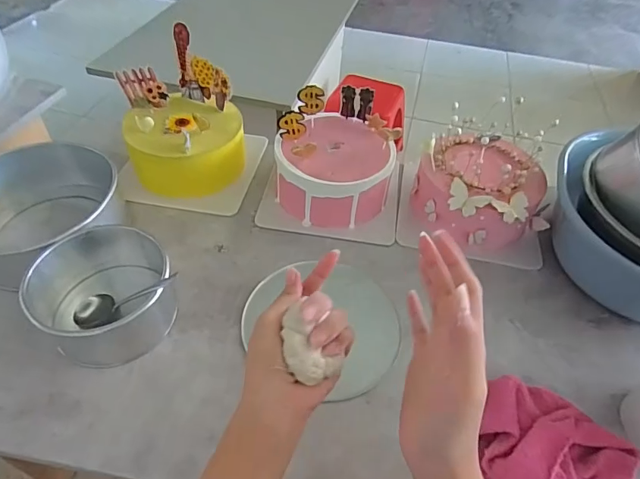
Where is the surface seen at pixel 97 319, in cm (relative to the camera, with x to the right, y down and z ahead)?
(-26.2, 9.4, 50.9)

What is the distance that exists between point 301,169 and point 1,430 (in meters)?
0.449

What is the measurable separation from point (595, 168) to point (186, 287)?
557 mm

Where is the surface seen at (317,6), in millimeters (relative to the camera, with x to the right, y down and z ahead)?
(-6, -527, 980)

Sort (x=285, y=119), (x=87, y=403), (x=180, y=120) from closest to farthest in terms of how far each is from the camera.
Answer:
(x=87, y=403) → (x=285, y=119) → (x=180, y=120)

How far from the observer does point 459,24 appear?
7.445ft

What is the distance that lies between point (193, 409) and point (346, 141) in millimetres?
413

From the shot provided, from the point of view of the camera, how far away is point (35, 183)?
609 mm

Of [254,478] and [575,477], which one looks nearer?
[254,478]

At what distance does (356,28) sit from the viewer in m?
2.322

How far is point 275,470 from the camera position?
28.5 centimetres

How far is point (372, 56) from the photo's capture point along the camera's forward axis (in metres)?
2.179

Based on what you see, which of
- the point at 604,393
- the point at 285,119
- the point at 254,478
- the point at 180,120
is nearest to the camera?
the point at 254,478

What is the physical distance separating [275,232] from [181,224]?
5.46 inches

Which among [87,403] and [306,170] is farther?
[306,170]

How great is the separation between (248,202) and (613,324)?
0.530m

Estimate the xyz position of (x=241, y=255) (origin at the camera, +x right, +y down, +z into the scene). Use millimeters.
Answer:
(-109, 22, 603)

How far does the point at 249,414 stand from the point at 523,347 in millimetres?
374

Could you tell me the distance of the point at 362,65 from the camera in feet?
6.591

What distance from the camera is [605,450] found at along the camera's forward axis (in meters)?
0.434

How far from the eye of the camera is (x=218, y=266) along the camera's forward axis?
58.6cm

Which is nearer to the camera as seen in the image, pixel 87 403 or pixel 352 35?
pixel 87 403

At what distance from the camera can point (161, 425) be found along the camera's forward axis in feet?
1.448
